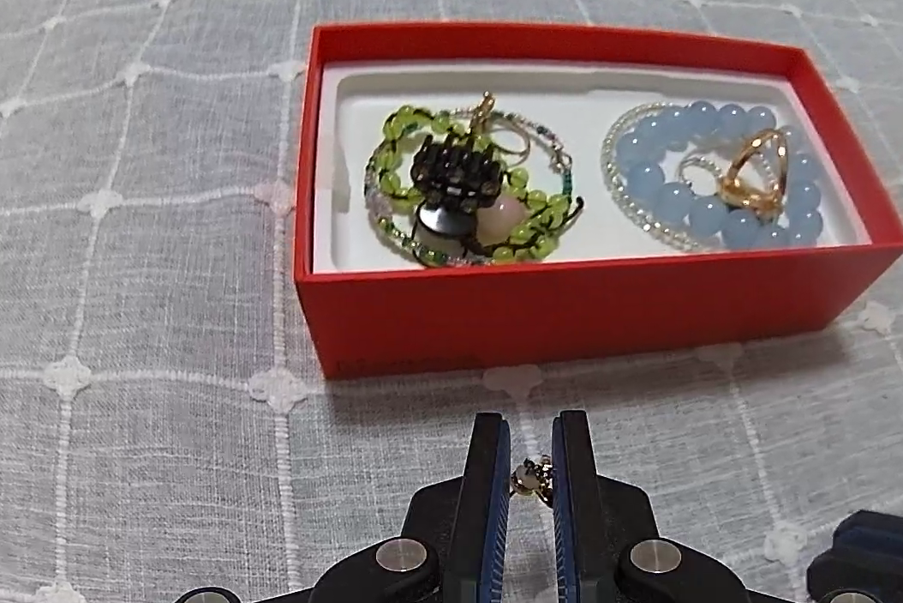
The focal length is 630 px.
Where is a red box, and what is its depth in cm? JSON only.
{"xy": [383, 322], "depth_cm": 15.2}
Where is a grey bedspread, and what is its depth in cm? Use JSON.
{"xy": [98, 418], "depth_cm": 15.0}
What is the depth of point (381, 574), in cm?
7.5
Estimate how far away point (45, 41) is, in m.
0.23
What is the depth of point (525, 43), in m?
0.20
